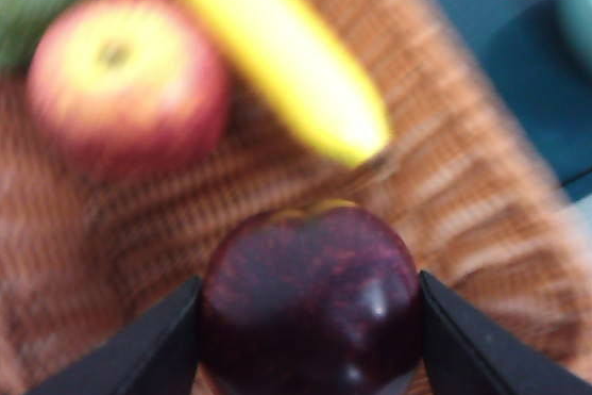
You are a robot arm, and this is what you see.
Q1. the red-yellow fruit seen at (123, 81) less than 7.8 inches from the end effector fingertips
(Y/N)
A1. Y

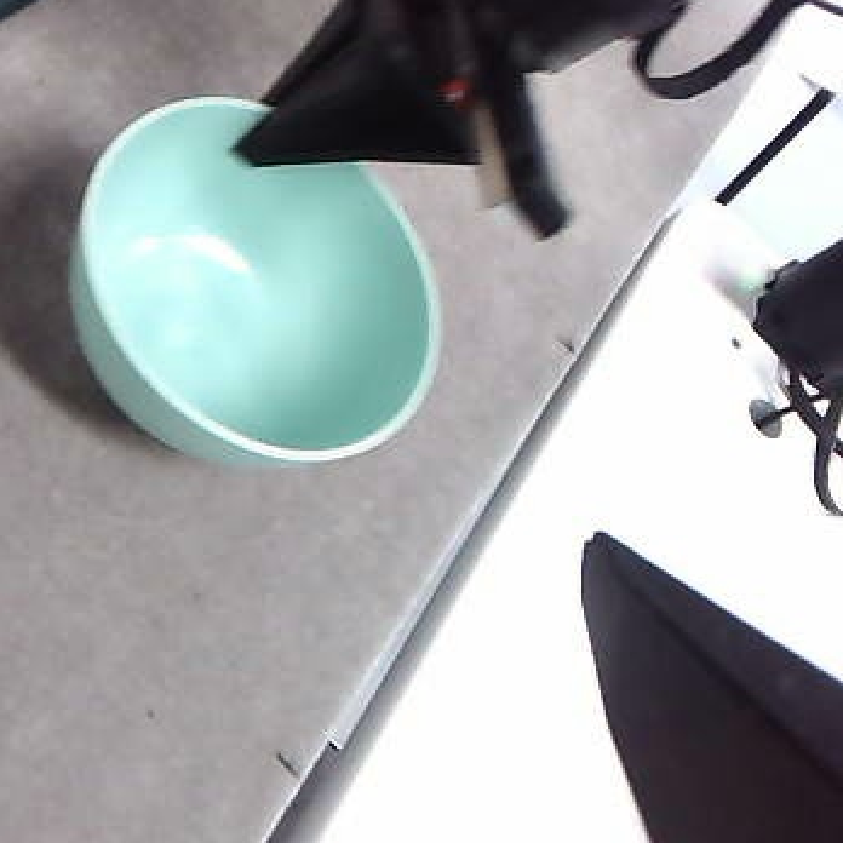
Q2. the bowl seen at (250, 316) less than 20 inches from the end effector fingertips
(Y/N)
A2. Y

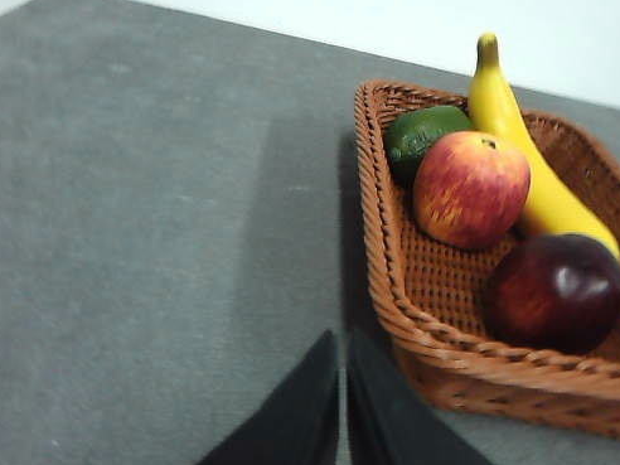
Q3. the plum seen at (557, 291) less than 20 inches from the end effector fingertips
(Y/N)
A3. Y

